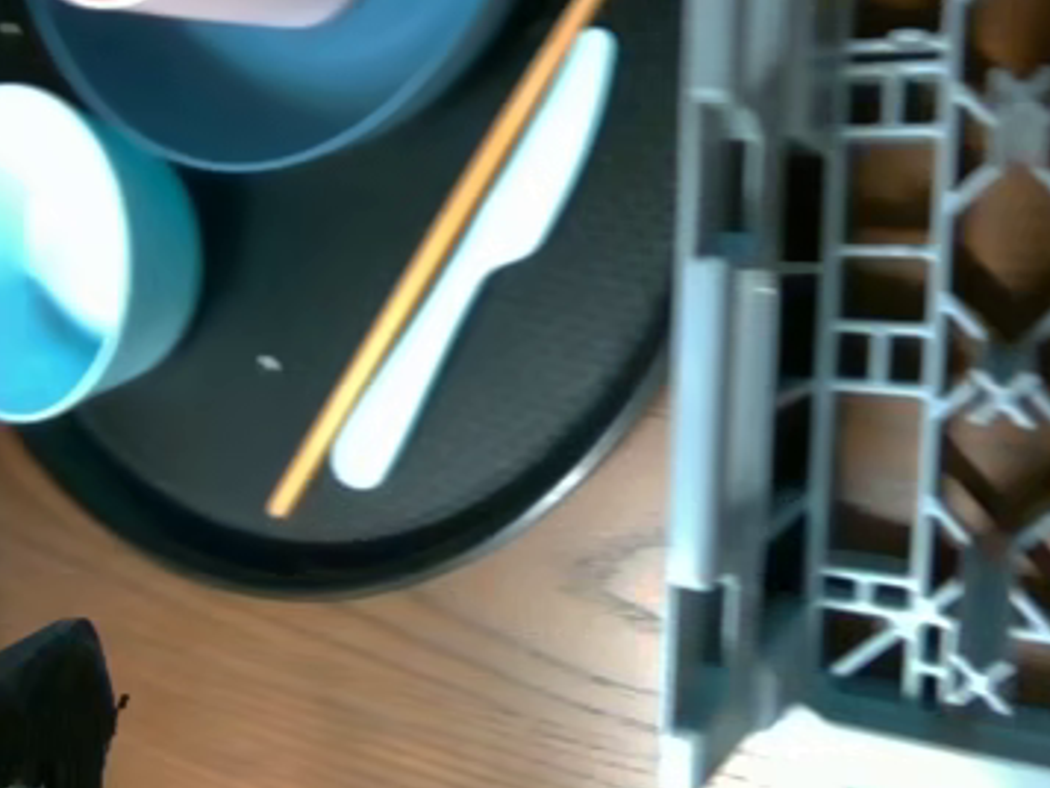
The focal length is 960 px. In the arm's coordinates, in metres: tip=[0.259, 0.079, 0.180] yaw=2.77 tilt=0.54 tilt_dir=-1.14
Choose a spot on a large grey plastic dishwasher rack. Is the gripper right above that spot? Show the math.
Large grey plastic dishwasher rack: at (807, 95)
Where the gripper would land: (852, 434)
Offset right in the picture: about -0.005 m
Offset up in the picture: about 0.085 m
Picture right, in the arm's axes = (cos(yaw), sin(yaw)) = (cos(2.77), sin(2.77)) = (-0.932, 0.363)
Picture up, in the arm's axes = (-sin(yaw), cos(yaw)) = (-0.363, -0.932)
Move = offset right * picture right + offset up * picture up = -0.005 * (-0.932, 0.363) + 0.085 * (-0.363, -0.932) = (-0.026, -0.081) m
New position = tip + move = (0.259, 0.079) + (-0.026, -0.081) = (0.233, -0.002) m
Length of the move = sqrt((-0.026)^2 + (-0.081)^2) = 0.085 m
Lined up (within 0.02 m)? 0.085 >= 0.02, so no
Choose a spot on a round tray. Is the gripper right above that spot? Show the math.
Round tray: at (172, 451)
Where the gripper would land: (852, 434)
Offset right in the picture: about -0.259 m
Offset up in the picture: about -0.025 m
Picture right, in the arm's axes = (cos(yaw), sin(yaw)) = (cos(2.77), sin(2.77)) = (-0.932, 0.363)
Picture up, in the arm's axes = (-sin(yaw), cos(yaw)) = (-0.363, -0.932)
Move = offset right * picture right + offset up * picture up = -0.259 * (-0.932, 0.363) + (-0.025) * (-0.363, -0.932) = (0.250, -0.071) m
New position = tip + move = (0.259, 0.079) + (0.250, -0.071) = (0.509, 0.008) m
Length of the move = sqrt(0.250^2 + (-0.071)^2) = 0.260 m
Lined up (within 0.02 m)? 0.260 >= 0.02, so no
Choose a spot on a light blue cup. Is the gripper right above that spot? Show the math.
Light blue cup: at (48, 251)
Where the gripper would land: (852, 434)
Offset right in the picture: about -0.322 m
Offset up in the picture: about 0.054 m
Picture right, in the arm's axes = (cos(yaw), sin(yaw)) = (cos(2.77), sin(2.77)) = (-0.932, 0.363)
Picture up, in the arm's axes = (-sin(yaw), cos(yaw)) = (-0.363, -0.932)
Move = offset right * picture right + offset up * picture up = -0.322 * (-0.932, 0.363) + 0.054 * (-0.363, -0.932) = (0.281, -0.167) m
New position = tip + move = (0.259, 0.079) + (0.281, -0.167) = (0.540, -0.088) m
Length of the move = sqrt(0.281^2 + (-0.167)^2) = 0.327 m
Lined up (within 0.02 m)? 0.327 >= 0.02, so no
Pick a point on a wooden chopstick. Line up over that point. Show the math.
Wooden chopstick: at (583, 7)
Where the gripper would land: (852, 434)
Offset right in the picture: about -0.081 m
Offset up in the picture: about 0.125 m
Picture right, in the arm's axes = (cos(yaw), sin(yaw)) = (cos(2.77), sin(2.77)) = (-0.932, 0.363)
Picture up, in the arm's axes = (-sin(yaw), cos(yaw)) = (-0.363, -0.932)
Move = offset right * picture right + offset up * picture up = -0.081 * (-0.932, 0.363) + 0.125 * (-0.363, -0.932) = (0.030, -0.146) m
New position = tip + move = (0.259, 0.079) + (0.030, -0.146) = (0.289, -0.067) m
Length of the move = sqrt(0.030^2 + (-0.146)^2) = 0.149 m
Lined up before moving (within 0.02 m)? 0.149 >= 0.02, so no
